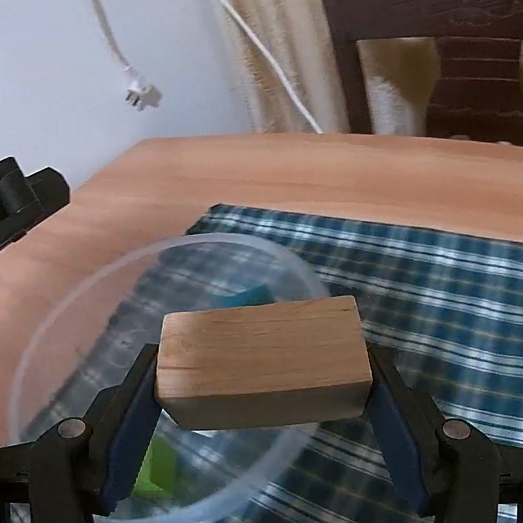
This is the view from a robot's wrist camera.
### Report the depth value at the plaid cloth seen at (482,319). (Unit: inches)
The plaid cloth seen at (482,319) sits about 8.1 in away.

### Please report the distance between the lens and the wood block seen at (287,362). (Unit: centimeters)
Somewhere near 10.2 cm.

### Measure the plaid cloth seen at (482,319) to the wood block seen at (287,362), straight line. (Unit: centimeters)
roughly 16.3 cm

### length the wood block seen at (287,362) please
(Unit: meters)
Looks like 0.058 m.

